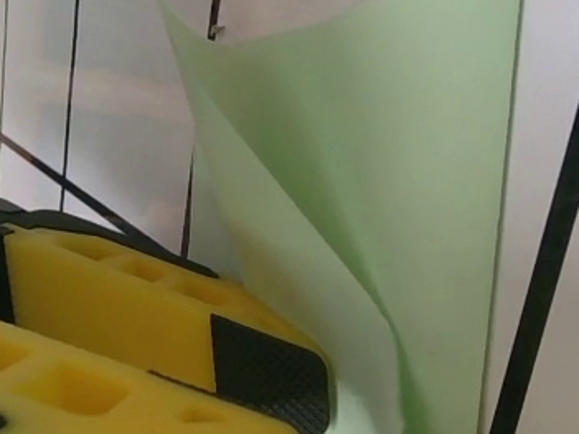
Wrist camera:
(1) How far back from the lens is the point at (14, 289) in centimeters? A rough figure will do. Just the number.
Solution: 12
(2) What's the distance between the point at (51, 141) and the point at (14, 289) in centimeters? A rough figure will do. Just the number.
Solution: 15
(3) Depth check: which is nearer the camera, the point at (419, 53) or the point at (137, 134)?
Solution: point at (419, 53)
(4) closer one? the point at (65, 14) / the point at (520, 355)
Solution: point at (520, 355)
(5) Estimate depth: the point at (51, 141). [centimeters] A rough figure will do. Just the number.
Solution: 26
(6) I need the actual distance from the point at (65, 14) to the point at (419, 53), not the on-screen one. [centimeters] A rough figure will do. Just the number.
Solution: 18
